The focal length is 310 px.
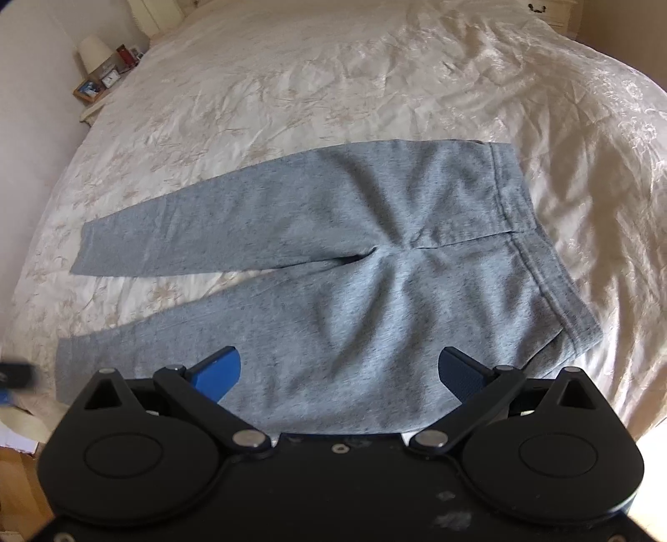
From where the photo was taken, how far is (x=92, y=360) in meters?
0.419

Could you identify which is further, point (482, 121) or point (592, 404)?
point (482, 121)

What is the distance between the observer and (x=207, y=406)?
0.070 meters

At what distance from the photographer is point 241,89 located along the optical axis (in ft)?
2.055

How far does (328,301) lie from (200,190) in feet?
1.118

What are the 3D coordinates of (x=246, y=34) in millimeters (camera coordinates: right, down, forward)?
(-328, -871, 798)

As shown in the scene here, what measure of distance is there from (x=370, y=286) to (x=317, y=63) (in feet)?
1.918

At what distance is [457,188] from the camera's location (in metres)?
0.391

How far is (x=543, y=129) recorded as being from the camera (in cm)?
38.7

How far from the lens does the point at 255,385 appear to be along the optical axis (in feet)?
1.136

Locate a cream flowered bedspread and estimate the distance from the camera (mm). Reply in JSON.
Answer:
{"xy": [333, 74], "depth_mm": 568}

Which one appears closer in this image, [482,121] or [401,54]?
[482,121]

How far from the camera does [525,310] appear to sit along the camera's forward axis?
1.014 feet

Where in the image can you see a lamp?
(93, 53)

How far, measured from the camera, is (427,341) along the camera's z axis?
1.063ft

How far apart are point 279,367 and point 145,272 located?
0.319m

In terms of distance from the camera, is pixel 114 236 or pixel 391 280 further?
pixel 114 236

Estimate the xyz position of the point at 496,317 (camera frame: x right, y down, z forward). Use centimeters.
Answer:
(17.5, 4.0, 31.3)

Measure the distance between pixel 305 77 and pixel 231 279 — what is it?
491 millimetres
